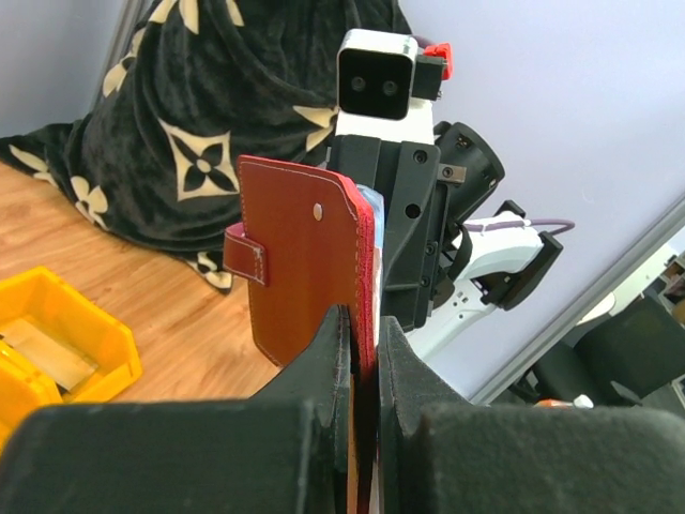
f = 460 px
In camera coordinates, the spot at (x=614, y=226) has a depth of 78.1 centimeters.
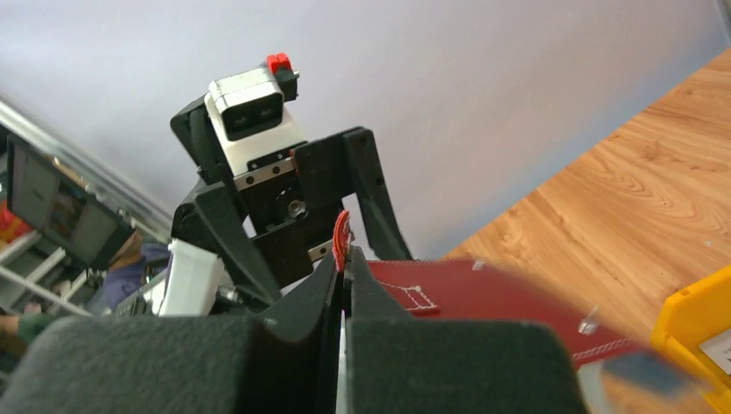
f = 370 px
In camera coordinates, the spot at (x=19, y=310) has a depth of 350.2 centimeters.
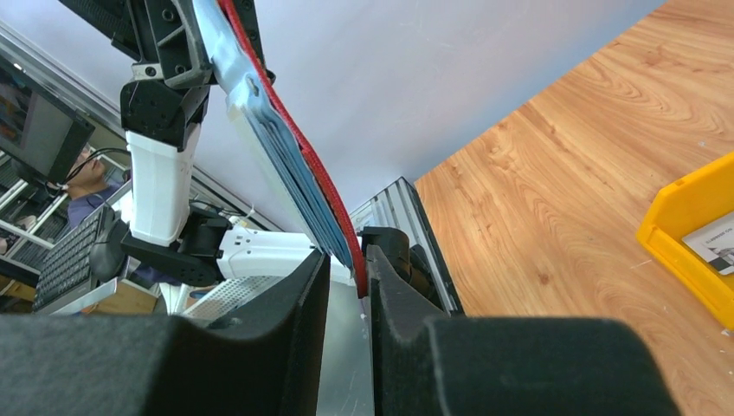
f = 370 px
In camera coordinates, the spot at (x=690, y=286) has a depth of 34.6 centimeters.
